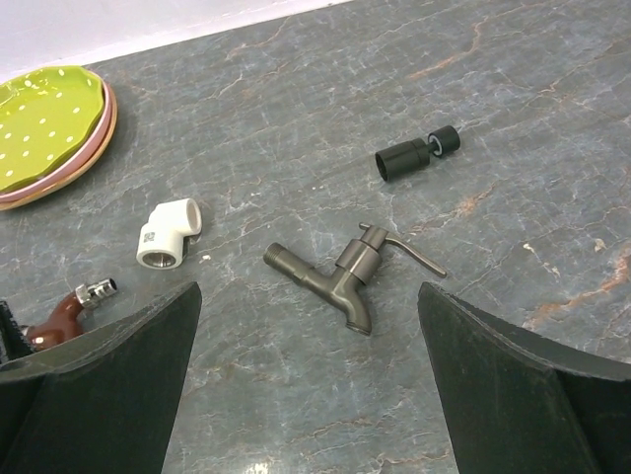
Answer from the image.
Query: If you rotated the image a half turn, which side of the brown faucet @ (62, 326) would the white elbow fitting be on, right or left?
A: left
B: right
Result: A
Query: With columns numbered from the left edge, is the column shift that would bring the white elbow fitting to the centre positive or negative?
A: positive
B: negative
Result: A
Query: Which of the brown faucet @ (62, 326) or the white elbow fitting sits with a smaller gap to the image's upper border?
A: the white elbow fitting
B: the brown faucet
Result: A
Query: If the image were mirrored left to right before planning, on which side, left or right, would the brown faucet @ (62, 326) appear?
A: right
B: left
Result: A
